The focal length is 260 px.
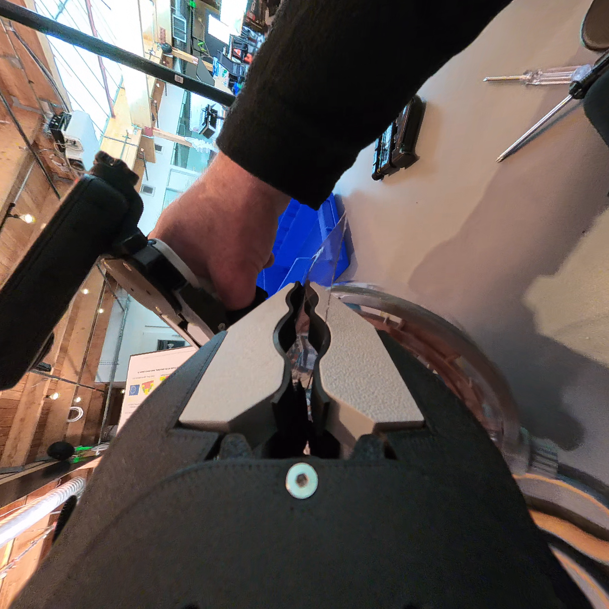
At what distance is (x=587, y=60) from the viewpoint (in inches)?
7.24

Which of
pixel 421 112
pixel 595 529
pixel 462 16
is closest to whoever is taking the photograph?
pixel 462 16

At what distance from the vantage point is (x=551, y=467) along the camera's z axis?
0.572ft

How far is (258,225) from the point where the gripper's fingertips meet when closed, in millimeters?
47

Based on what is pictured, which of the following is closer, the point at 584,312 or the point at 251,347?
the point at 251,347

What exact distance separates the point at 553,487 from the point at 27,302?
1.078 feet

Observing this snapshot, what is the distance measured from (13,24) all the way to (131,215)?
4953 mm

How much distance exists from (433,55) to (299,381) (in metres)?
0.176

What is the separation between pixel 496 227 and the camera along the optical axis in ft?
0.753

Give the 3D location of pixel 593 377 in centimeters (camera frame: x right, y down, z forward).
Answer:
(18.7, 4.7, 16.5)

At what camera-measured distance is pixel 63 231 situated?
122 millimetres

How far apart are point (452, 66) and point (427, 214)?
16.8 centimetres

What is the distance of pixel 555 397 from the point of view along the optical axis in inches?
7.11

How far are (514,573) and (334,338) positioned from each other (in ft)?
0.205

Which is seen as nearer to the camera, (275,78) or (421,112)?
(275,78)

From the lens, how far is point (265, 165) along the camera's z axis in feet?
0.463

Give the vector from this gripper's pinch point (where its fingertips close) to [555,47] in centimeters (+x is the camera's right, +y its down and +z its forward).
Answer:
(19.9, -18.8, 5.1)

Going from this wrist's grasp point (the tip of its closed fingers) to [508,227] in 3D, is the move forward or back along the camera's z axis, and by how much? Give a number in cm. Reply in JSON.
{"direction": "forward", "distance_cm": 6.9}

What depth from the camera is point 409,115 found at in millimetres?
321

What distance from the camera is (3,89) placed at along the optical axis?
3.197 metres

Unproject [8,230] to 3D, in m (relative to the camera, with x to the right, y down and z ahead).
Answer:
(-3.900, -0.971, 3.365)

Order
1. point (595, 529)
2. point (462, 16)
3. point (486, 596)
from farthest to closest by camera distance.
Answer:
1. point (595, 529)
2. point (462, 16)
3. point (486, 596)

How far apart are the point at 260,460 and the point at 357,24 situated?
0.562 feet

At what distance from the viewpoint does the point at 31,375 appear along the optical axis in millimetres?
4152

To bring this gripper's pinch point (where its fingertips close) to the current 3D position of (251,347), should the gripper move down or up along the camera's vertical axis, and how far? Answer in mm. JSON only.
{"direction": "down", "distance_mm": 30}

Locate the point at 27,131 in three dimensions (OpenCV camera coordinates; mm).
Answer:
(-3659, -2285, 3374)
